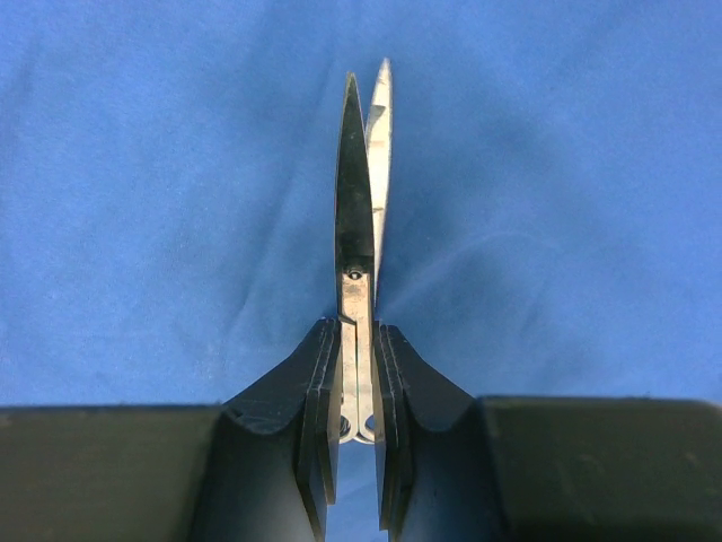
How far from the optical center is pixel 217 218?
5.15 inches

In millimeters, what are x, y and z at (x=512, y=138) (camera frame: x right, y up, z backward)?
(47, 40, -136)

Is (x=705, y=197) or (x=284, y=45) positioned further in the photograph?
(x=705, y=197)

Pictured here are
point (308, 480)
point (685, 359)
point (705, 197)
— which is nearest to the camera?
point (308, 480)

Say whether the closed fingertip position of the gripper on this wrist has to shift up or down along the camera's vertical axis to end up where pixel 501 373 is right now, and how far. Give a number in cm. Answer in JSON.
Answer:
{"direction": "down", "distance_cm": 2.3}

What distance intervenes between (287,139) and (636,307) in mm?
150

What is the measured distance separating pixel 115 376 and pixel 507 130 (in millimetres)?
149

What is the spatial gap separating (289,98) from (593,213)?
4.29 inches

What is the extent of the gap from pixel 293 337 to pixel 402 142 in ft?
0.241

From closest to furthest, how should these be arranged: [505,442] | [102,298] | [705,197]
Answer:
[505,442] → [102,298] → [705,197]

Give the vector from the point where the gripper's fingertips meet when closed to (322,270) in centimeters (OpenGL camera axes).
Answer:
(-0.9, 1.8, 0.5)

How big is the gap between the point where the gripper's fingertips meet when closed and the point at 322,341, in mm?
32

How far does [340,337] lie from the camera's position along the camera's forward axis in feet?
0.410

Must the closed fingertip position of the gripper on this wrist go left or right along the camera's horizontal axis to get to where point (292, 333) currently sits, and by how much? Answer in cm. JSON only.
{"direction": "left", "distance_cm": 2.0}

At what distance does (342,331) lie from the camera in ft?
0.434

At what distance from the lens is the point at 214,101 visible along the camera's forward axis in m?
0.117

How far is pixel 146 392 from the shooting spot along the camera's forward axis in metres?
0.152

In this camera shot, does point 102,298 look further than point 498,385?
No

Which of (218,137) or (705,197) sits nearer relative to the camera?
(218,137)

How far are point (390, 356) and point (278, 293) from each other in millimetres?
54

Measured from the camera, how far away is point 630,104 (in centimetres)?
13.8

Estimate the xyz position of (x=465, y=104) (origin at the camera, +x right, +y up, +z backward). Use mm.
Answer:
(31, 48, -129)

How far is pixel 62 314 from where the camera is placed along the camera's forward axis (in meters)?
0.135

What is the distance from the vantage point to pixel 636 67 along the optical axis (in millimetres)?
133

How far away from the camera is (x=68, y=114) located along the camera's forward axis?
0.112 meters

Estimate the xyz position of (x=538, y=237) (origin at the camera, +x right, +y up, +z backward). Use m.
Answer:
(0.062, 0.011, -0.153)

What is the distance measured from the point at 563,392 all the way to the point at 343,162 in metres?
0.143
